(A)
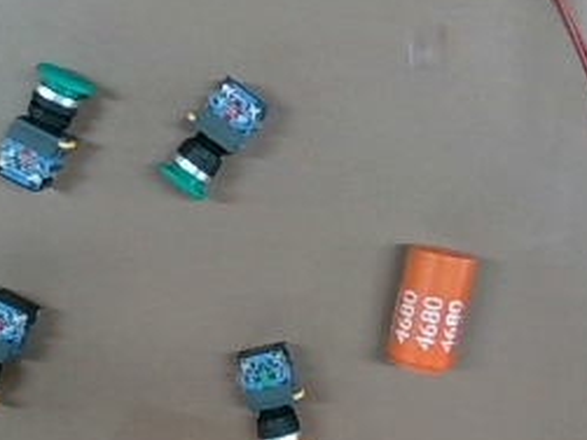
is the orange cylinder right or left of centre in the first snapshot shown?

Right

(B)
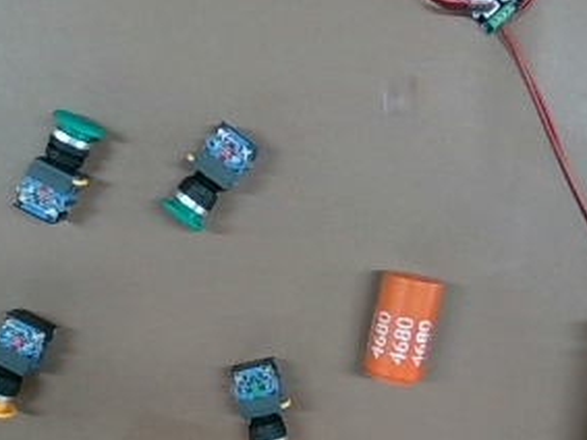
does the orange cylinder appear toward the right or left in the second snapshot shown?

Right

